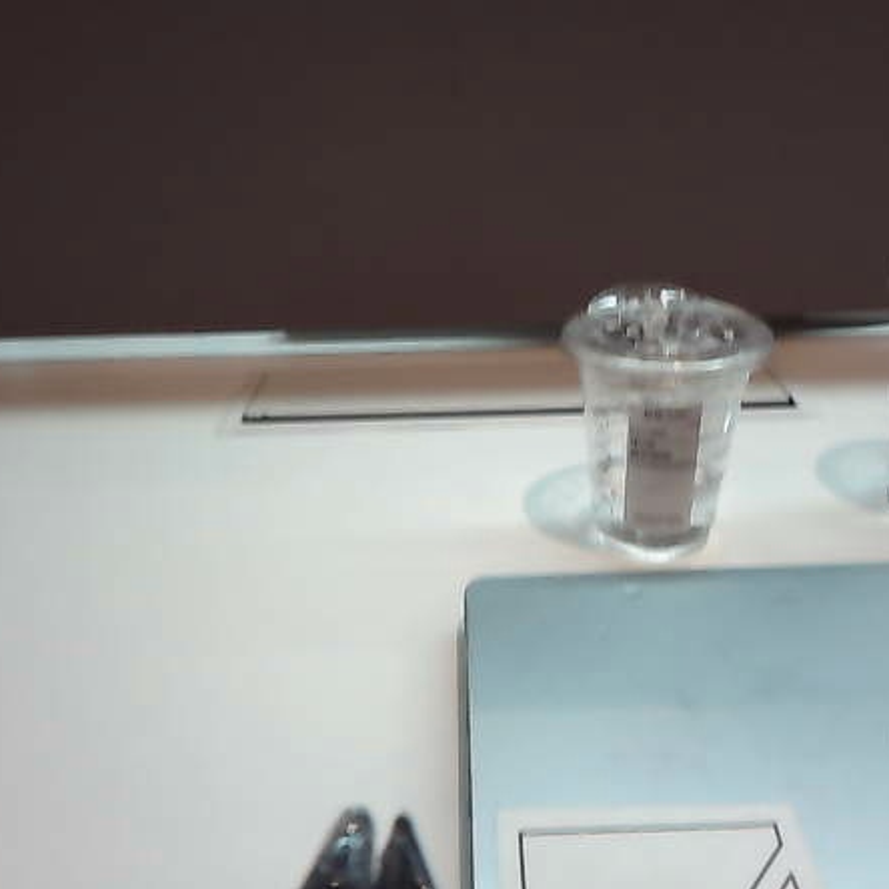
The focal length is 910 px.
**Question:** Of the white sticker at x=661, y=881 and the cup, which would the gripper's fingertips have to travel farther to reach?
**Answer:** The cup.

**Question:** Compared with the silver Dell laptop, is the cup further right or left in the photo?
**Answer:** Left.

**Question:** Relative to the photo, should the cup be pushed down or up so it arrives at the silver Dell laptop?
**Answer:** Down.

